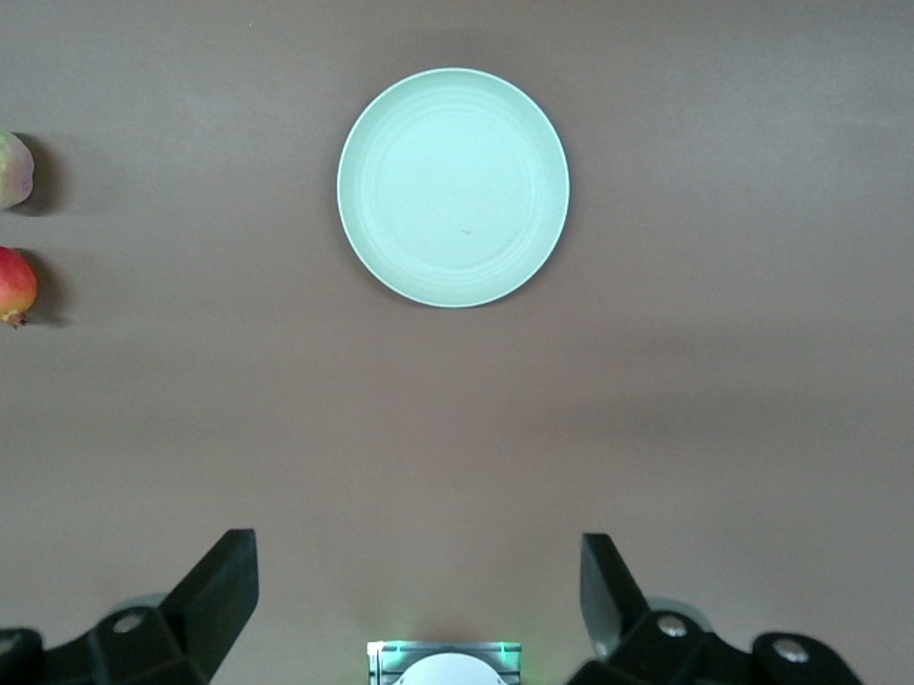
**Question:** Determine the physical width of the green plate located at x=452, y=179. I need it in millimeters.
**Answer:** 230 millimeters.

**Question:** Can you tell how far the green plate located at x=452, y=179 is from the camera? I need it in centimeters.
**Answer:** 55.9 centimeters.

